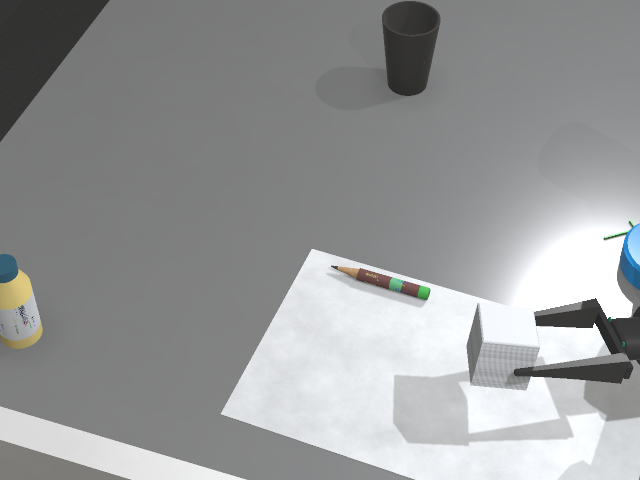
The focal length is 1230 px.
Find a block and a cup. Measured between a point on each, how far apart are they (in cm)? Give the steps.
Block: at (501, 346), depth ≈ 111.3 cm
Cup: at (409, 49), depth ≈ 159.5 cm
Gap across the image ≈ 34.7 cm
Depth gap = 159.5 - 111.3 = 48.2 cm
Distance = √(gap across the image² + depth gap²) = √(34.7² + 48.2²) = 59.4 cm
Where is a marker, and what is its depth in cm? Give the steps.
Pixel: (386, 282)
Opposite edges: (331, 266), (429, 294)
Size in the image = √((429 - 331)² + (294 - 266)²) = 102 px
Physical size ≈ 12.1 cm
Distance from the camera = focal length × physical size / size in the image = 1230 × 12.1 / 102 = 145.9 cm
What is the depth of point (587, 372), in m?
1.136
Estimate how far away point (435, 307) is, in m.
1.407
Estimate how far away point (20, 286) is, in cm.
131.4
